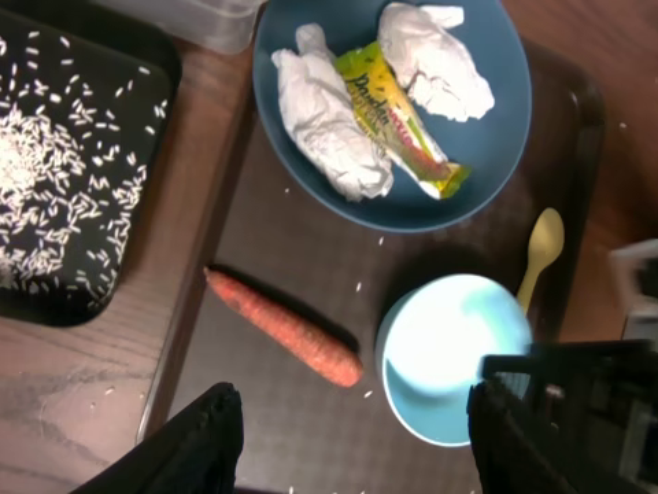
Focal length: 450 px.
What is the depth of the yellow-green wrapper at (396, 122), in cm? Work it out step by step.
True size ≈ 12.6 cm
Edges: (347, 53), (449, 197)
Size in pixels = √((449 − 347)² + (197 − 53)²) = 176 px
Depth = focal length × true size ÷ size in pixels = 450 × 12.6 ÷ 176 = 32.2 cm
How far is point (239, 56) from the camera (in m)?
0.318
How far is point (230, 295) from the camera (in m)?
0.297
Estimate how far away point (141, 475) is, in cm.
5.8
